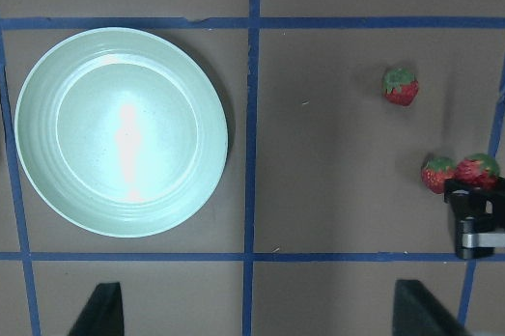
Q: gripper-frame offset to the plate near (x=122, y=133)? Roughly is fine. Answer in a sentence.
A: The fingertips need to go 12 cm left, 2 cm up and 29 cm forward.
